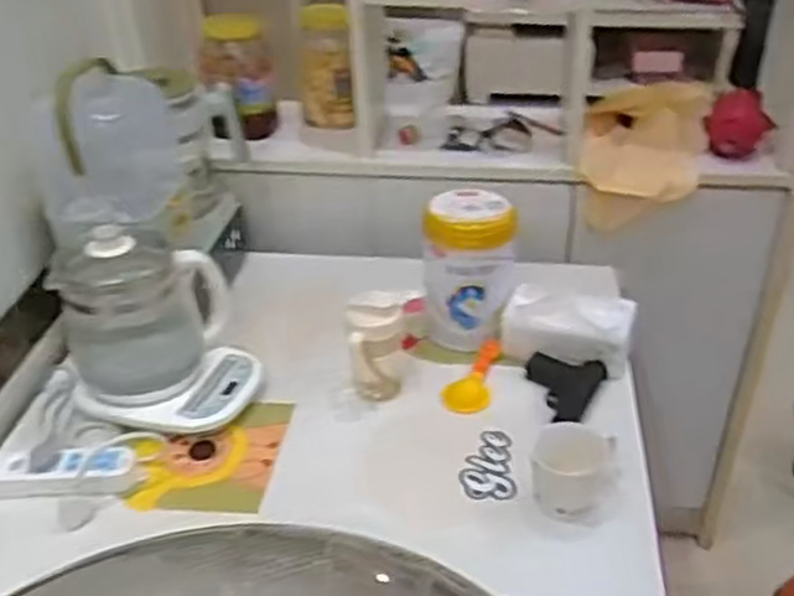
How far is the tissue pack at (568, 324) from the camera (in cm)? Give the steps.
Edges: (501, 320), (631, 339)
Physical size: about 18.4 cm
Apparent size = sqrt((631 - 501)^2 + (339 - 320)^2) = 131 px
Focal length: about 850 px
Distance = focal length * physical size / apparent size = 850 * 18.4 / 131 = 119.4 cm
